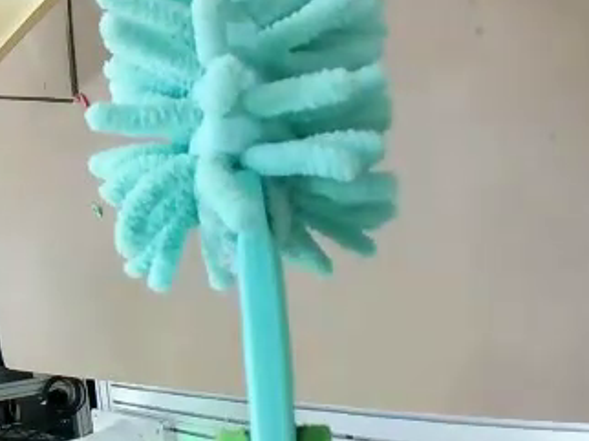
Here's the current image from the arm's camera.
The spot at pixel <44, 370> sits 949mm from the camera.
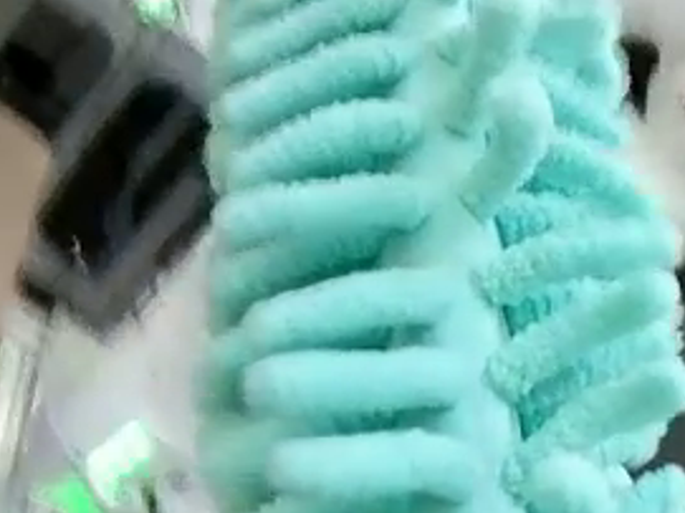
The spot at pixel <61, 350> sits 944mm from the camera.
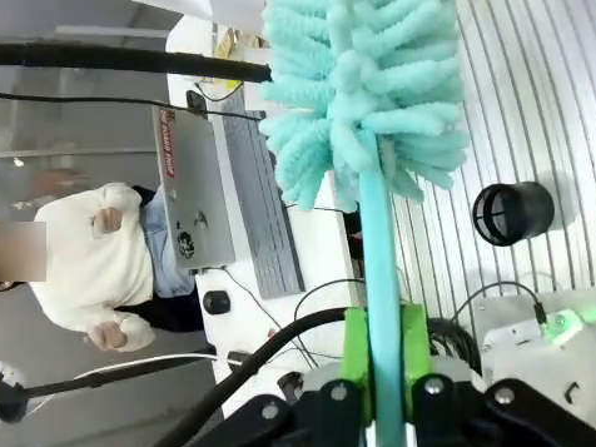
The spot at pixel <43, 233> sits 1236mm from the camera.
